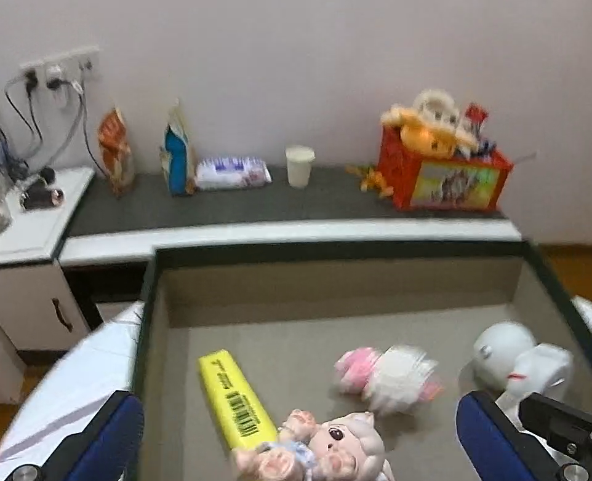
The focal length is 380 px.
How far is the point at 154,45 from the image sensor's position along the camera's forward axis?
2.699 feet

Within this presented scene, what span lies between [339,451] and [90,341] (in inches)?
7.39

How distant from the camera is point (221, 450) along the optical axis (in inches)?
7.06

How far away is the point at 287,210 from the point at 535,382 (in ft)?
2.54

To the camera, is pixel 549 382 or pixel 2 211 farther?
pixel 2 211

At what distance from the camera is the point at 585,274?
1.46m

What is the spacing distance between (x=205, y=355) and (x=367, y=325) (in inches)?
4.41

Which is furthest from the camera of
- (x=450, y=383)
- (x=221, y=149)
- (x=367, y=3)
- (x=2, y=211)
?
(x=221, y=149)

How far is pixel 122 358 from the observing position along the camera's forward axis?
0.22 m

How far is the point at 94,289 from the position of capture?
0.82 meters

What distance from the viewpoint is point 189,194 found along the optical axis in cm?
94.0

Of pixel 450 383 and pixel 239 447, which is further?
pixel 450 383

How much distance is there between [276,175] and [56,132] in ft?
2.12

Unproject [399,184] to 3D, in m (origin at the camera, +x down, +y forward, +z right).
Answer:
(-0.147, 0.946, 0.265)

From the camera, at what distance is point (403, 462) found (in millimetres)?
177

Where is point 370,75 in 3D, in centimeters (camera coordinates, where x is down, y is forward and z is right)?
(-45.6, 95.8, 20.0)

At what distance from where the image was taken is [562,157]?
1186mm

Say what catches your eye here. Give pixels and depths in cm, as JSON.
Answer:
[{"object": "paper cup", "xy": [300, 166], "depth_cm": 96.4}, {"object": "yellow highlighter", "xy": [236, 403], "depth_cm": 18.6}, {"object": "grey tray", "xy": [337, 253], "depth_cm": 24.4}, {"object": "pink-haired doll", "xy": [325, 459], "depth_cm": 14.3}, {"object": "orange toy crate", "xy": [442, 176], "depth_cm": 90.3}, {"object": "dark shelf", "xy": [245, 200], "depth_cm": 93.3}]
